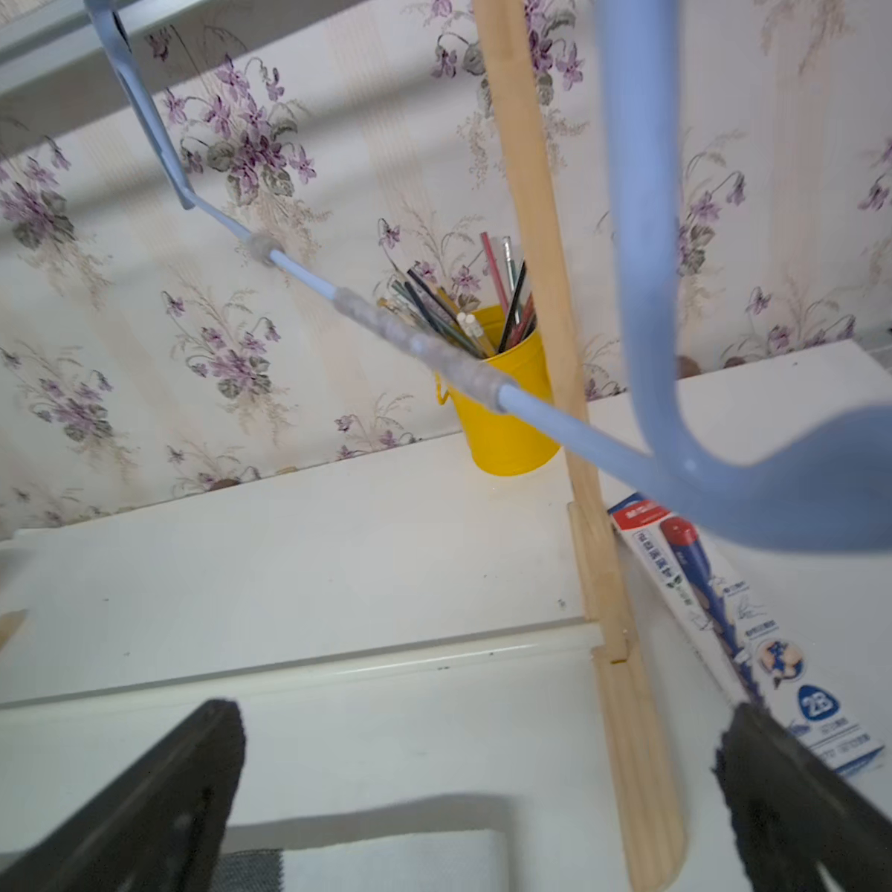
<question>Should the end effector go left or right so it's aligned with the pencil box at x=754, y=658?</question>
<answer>right</answer>
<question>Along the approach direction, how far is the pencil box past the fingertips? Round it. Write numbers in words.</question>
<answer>thirteen centimetres</answer>
